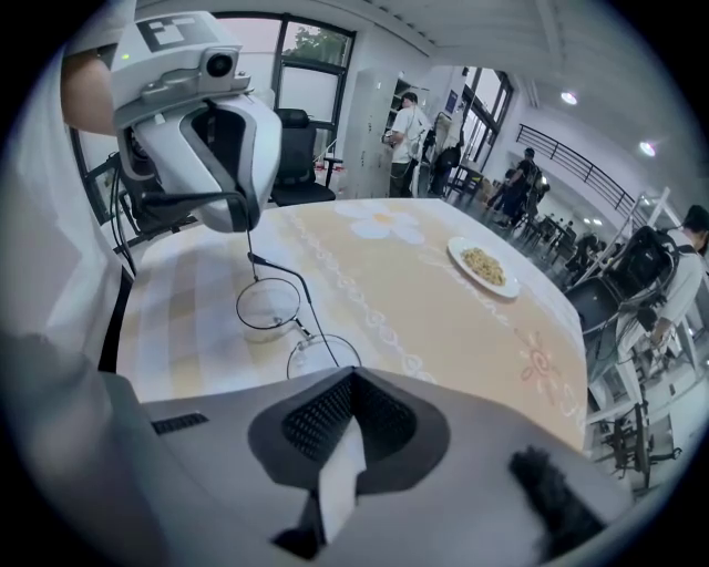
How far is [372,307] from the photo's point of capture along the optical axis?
0.160 meters

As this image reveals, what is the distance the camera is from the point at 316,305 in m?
0.150

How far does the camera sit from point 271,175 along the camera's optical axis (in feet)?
0.247

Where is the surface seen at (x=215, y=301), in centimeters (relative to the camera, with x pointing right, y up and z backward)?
(-13.5, -1.6, -12.7)

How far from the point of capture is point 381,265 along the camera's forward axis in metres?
0.208

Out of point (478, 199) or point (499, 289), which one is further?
point (478, 199)

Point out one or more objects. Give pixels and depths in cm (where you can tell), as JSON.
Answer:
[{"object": "glasses", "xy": [268, 303]}, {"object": "desk", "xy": [443, 331], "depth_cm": 15.5}]

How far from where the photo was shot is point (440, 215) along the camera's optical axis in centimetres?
40.6

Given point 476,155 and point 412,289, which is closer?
point 412,289

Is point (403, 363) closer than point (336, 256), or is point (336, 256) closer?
point (403, 363)

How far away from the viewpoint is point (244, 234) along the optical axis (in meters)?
0.201

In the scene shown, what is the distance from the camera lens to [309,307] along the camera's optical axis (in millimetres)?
147

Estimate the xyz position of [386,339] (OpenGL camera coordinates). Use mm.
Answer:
(24, -47, -139)

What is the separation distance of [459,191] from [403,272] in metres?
4.534

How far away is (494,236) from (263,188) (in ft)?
1.932

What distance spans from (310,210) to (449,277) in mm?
256

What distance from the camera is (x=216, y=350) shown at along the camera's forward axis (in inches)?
3.96

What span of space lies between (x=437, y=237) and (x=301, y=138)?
5.397 ft
